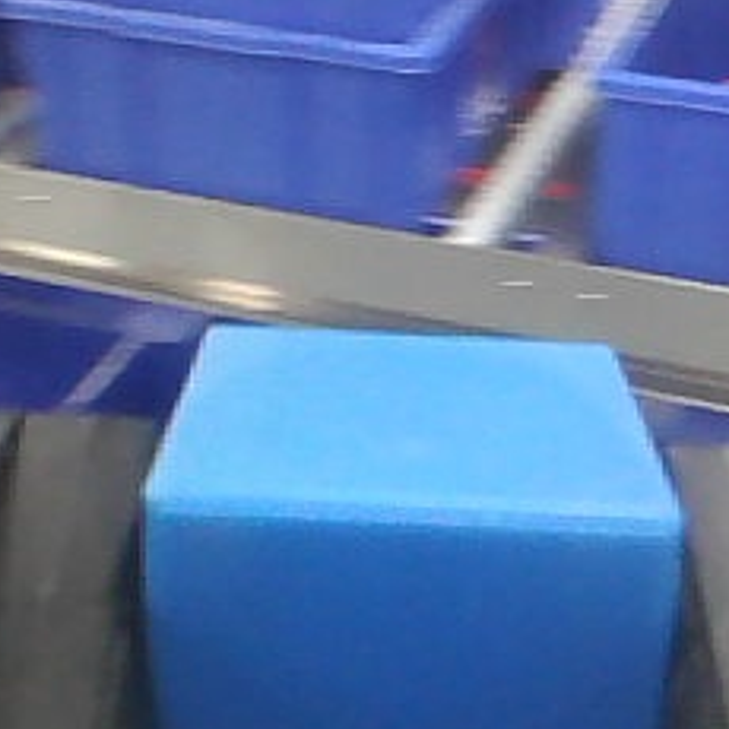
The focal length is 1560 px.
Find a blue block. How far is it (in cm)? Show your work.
Location: (416, 534)
Opposite edges: (150, 639), (666, 662)
Apparent span = sqrt((666 - 150)^2 + (662 - 639)^2) = 517 px
True span: about 3.2 cm
Depth = focal length * true span / apparent span = 1560 * 3.2 / 517 = 9.7 cm
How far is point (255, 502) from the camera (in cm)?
9.6
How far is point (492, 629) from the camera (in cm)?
9.8
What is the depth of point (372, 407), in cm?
10.8
